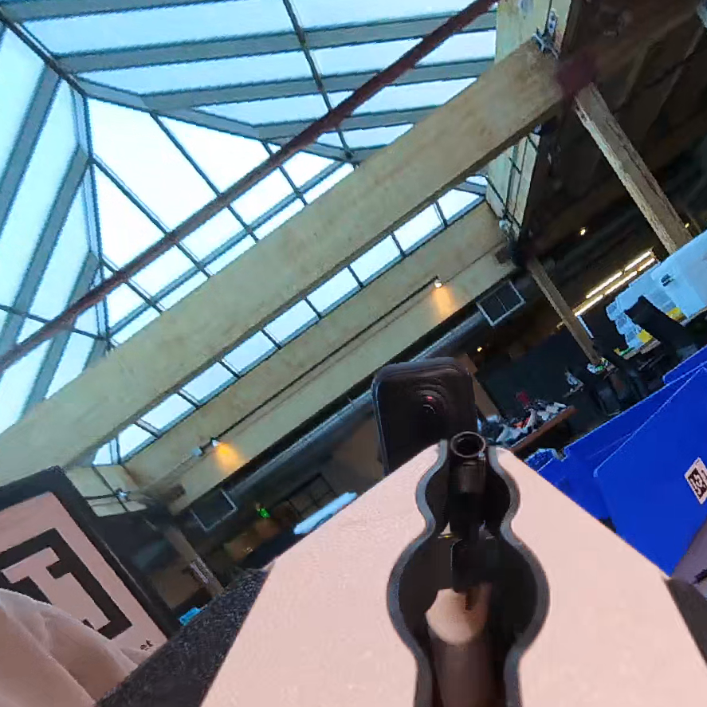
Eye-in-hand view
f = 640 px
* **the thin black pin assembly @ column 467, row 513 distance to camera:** 5 in
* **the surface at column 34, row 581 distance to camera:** 31 in
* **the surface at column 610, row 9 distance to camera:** 214 in
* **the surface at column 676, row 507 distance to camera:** 18 in
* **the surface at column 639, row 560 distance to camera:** 3 in
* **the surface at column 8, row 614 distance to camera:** 14 in
